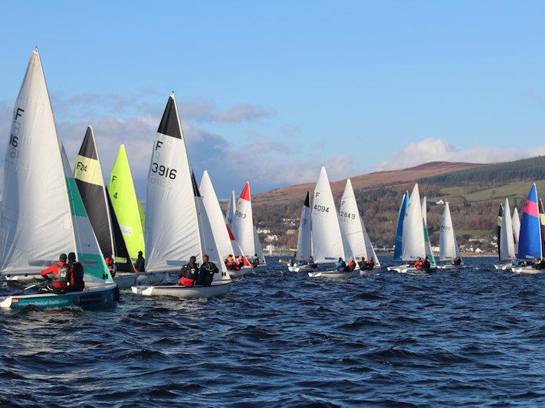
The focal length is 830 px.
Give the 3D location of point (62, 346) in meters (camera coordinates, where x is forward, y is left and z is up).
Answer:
(19.11, 4.83, -3.28)

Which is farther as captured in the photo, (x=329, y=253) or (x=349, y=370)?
(x=329, y=253)

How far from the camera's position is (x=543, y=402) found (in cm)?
1435

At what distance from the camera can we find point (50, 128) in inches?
1028

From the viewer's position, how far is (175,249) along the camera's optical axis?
32.7 meters

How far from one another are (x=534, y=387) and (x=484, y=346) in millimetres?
5332

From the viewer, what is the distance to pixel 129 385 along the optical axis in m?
15.1

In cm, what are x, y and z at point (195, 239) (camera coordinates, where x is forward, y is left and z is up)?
(3271, 301, -142)

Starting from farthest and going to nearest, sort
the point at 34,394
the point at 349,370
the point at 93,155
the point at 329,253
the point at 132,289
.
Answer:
the point at 329,253 → the point at 93,155 → the point at 132,289 → the point at 349,370 → the point at 34,394

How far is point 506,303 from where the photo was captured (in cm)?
3443

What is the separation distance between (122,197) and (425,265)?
2710 cm

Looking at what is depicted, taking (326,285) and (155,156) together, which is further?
(326,285)

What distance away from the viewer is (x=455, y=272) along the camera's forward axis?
71.6m

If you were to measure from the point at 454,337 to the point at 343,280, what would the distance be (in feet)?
95.8

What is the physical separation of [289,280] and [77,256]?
90.1ft

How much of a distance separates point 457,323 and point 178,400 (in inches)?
563

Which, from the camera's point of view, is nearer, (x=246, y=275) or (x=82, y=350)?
(x=82, y=350)

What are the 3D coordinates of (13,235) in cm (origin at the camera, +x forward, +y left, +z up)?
(2592, 808, -98)

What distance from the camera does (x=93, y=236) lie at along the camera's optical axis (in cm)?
2708

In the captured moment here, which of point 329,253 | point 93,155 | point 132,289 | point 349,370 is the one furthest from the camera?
point 329,253

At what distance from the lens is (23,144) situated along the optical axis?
2601cm

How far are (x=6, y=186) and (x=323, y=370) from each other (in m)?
13.5

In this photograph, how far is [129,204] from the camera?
43.1 metres
